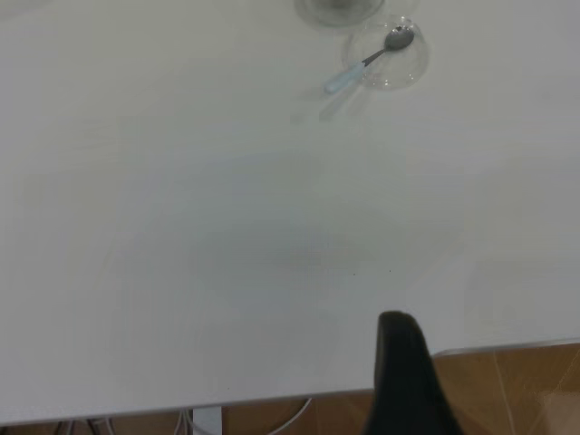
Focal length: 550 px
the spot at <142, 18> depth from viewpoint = 62.4 cm
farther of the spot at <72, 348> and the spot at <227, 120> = The spot at <227, 120>
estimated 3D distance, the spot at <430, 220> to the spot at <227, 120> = 22.5 cm
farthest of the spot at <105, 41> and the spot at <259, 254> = The spot at <105, 41>
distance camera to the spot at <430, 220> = 50.8 cm
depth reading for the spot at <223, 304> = 48.1 cm
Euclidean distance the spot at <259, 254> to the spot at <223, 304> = 5.6 cm
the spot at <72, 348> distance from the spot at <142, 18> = 36.8 cm
